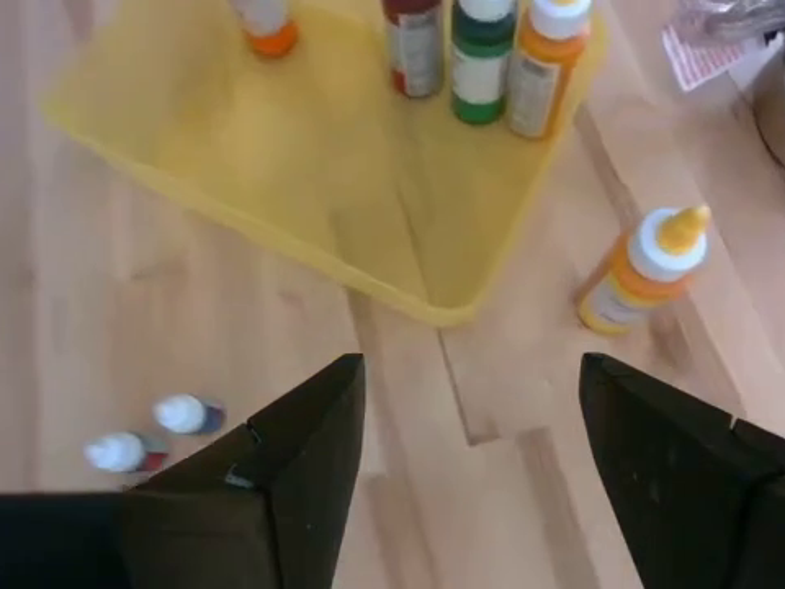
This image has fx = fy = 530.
On screen, relative to the label, is the yellow tray at column 340, row 169 up or down?
=> Down.
In relation to the label, is the yellow tray at column 340, row 169 right or left in the image?
=> Left.
Hey, if I nudge the gripper 60 centimeters forward, are the fingertips going to end up past the yellow tray at column 340, row 169?
=> Yes.
